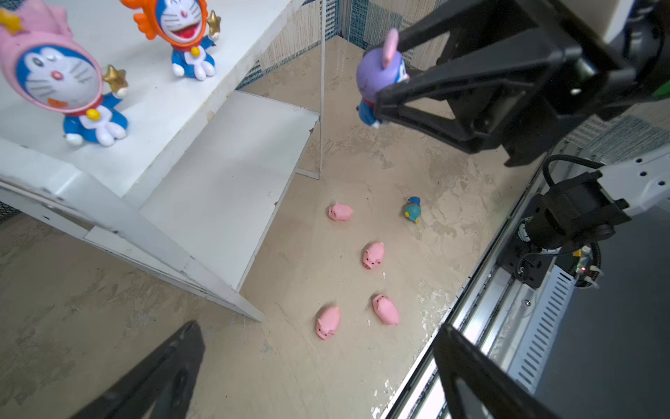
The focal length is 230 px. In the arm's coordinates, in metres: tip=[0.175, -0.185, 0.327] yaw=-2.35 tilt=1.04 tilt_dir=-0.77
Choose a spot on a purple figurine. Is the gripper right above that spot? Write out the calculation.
Purple figurine: pixel (375, 71)
Spot straight below the gripper: (321, 358)
Error right in the picture ~ 0.032 m
Error up in the picture ~ 0.119 m
Picture right, in the arm's axes = (cos(yaw), sin(yaw)) = (cos(-2.35), sin(-2.35)) = (-0.703, -0.711)
Picture up, in the arm's axes = (-sin(yaw), cos(yaw)) = (0.711, -0.703)
Move = error right * picture right + error up * picture up = 0.032 * (-0.703, -0.711) + 0.119 * (0.711, -0.703) = (0.062, -0.106) m
Goal = tip + move = (0.175, -0.185) + (0.062, -0.106) = (0.237, -0.291) m
Distance to move = sqrt(0.062**2 + (-0.106)**2) = 0.123 m
Lined up (within 0.02 m)? 0.123 >= 0.02, so no
